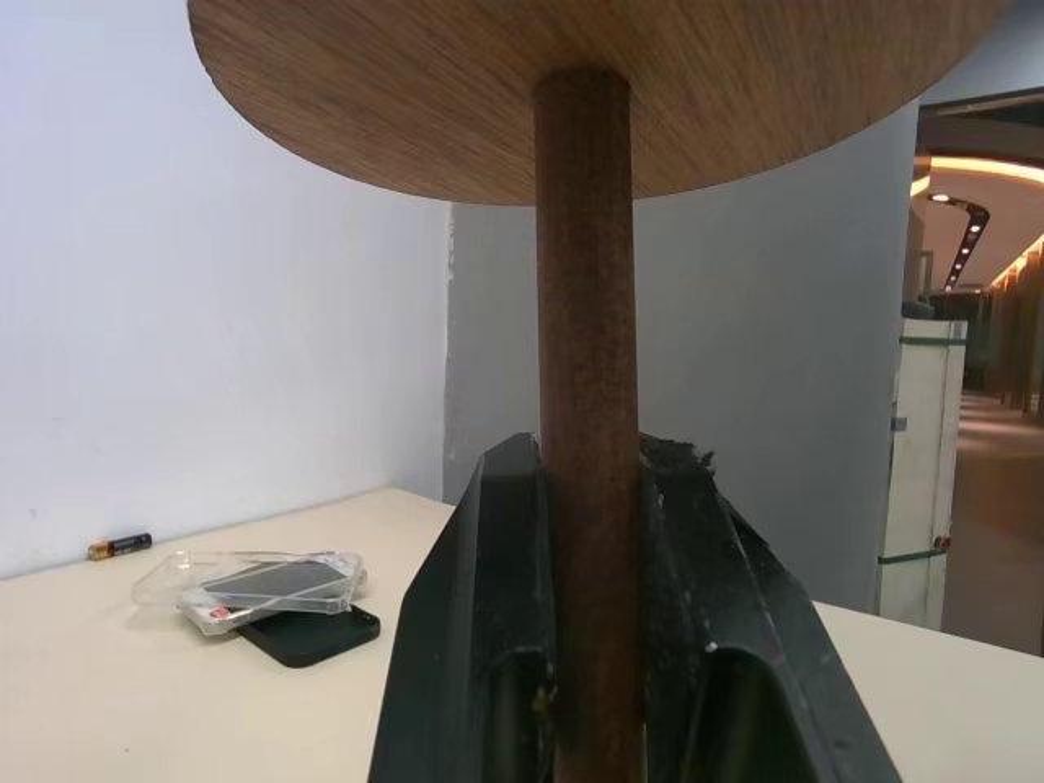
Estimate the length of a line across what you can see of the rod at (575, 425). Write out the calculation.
Actual span: about 1.2 cm
Edges: (540, 426), (636, 424)
Span in the image = sqrt((636 - 540)^2 + (426 - 424)^2) = 96 px
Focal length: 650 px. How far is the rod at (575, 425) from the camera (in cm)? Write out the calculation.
Depth = focal length * actual span / span in the image = 650 * 1.2 / 96 = 8.1 cm
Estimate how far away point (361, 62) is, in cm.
8.5
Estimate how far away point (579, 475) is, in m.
0.077
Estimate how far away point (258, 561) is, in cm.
50.4
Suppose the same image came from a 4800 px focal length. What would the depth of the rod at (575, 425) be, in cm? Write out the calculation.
Depth = focal length * actual span / span in the image = 4800 * 1.2 / 96 = 60.0 cm
